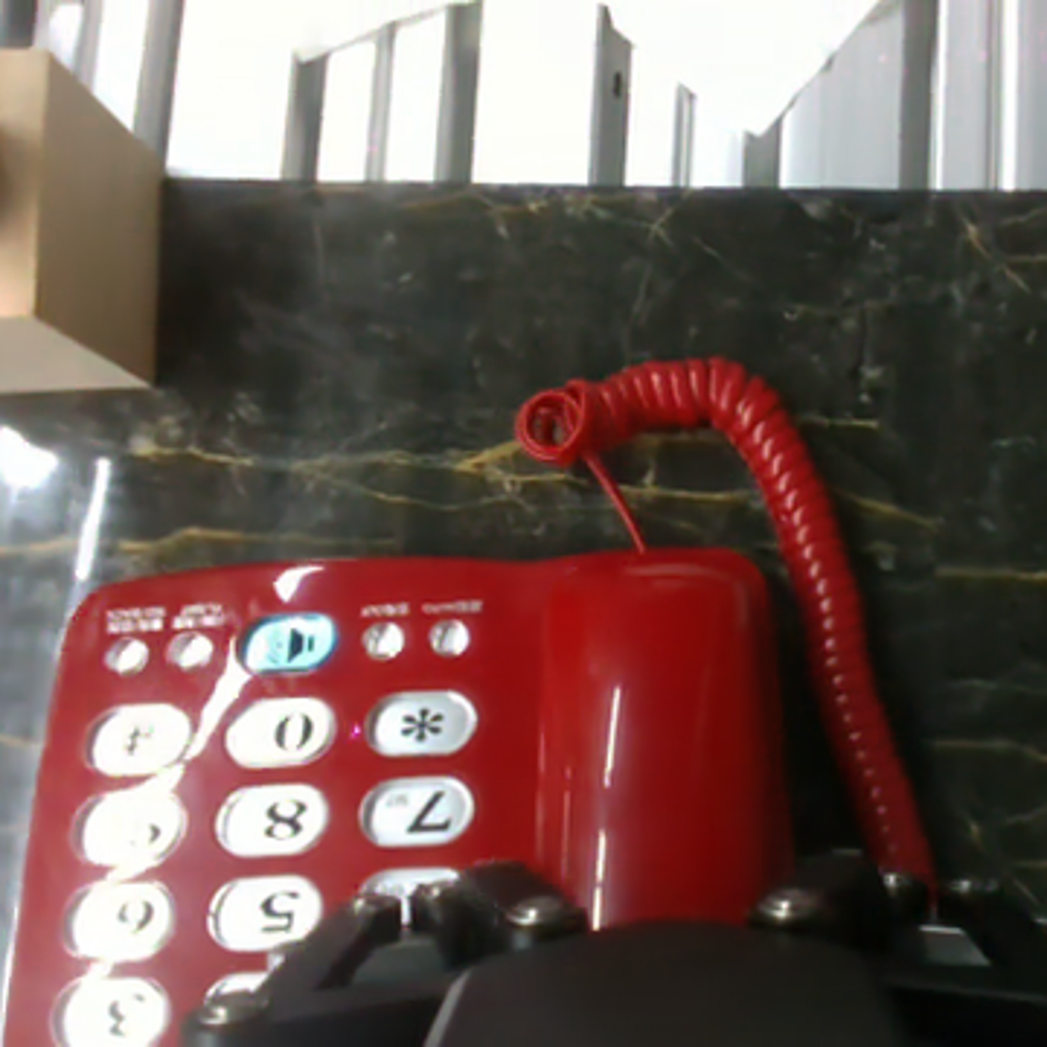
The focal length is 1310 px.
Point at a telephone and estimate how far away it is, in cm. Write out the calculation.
Pixel: (347, 728)
Edge pixels: (40, 792), (857, 607)
Apparent size = sqrt((857 - 40)**2 + (792 - 607)**2) = 838 px
Real size ~ 18.1 cm
Depth = focal length * real size / apparent size = 1310 * 18.1 / 838 = 28.3 cm
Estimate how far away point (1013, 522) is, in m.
0.316
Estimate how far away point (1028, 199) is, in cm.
33.0
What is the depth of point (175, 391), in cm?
32.7
